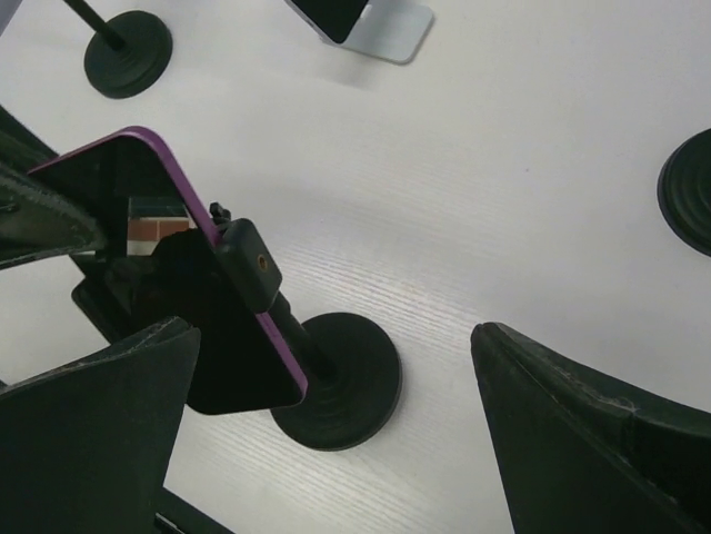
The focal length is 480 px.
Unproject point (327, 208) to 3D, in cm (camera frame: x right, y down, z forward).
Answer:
(-2.7, -5.5, 45.1)

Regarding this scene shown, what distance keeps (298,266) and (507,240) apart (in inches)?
7.28

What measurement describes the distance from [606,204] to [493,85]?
5.85 inches

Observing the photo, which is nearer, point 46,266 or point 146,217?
point 146,217

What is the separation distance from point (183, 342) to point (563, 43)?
0.450 m

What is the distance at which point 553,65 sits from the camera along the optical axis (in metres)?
0.438

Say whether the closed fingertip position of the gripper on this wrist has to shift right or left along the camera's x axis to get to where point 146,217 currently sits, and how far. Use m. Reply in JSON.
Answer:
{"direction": "left", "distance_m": 0.074}

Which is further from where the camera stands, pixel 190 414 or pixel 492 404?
pixel 190 414

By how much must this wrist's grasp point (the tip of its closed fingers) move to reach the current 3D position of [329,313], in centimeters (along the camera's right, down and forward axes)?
(-1.6, 2.2, 26.6)

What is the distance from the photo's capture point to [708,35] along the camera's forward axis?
414mm

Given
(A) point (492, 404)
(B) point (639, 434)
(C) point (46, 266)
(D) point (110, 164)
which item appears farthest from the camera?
(C) point (46, 266)

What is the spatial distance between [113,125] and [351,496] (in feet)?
1.534

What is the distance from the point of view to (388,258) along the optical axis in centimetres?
42.6

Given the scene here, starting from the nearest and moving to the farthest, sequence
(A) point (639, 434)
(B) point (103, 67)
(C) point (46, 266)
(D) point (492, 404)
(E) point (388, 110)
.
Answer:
(A) point (639, 434) < (D) point (492, 404) < (E) point (388, 110) < (C) point (46, 266) < (B) point (103, 67)

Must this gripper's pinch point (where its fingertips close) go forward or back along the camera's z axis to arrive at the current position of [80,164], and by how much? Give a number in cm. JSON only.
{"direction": "forward", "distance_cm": 2.5}

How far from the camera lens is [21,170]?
185 mm

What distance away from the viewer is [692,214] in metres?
0.368

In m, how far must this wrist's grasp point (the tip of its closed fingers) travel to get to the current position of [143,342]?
0.057

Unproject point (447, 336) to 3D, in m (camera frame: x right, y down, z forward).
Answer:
(0.075, 0.057, 0.398)

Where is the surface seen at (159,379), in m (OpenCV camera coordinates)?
(-0.048, 0.028, 0.117)

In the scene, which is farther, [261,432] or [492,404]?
[261,432]

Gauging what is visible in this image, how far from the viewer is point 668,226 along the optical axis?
1.255 ft

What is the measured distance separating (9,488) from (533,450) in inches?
3.72

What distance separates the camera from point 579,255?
39.1 centimetres

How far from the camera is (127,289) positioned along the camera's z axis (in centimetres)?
20.5

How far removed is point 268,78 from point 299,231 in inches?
7.11

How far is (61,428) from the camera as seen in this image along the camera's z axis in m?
0.076
